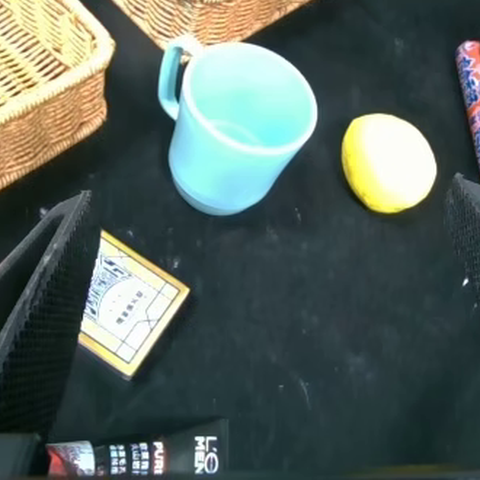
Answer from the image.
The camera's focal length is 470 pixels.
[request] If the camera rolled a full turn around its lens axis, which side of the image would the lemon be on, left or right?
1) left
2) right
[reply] 2) right
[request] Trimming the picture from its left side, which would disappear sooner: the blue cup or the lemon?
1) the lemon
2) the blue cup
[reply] 2) the blue cup
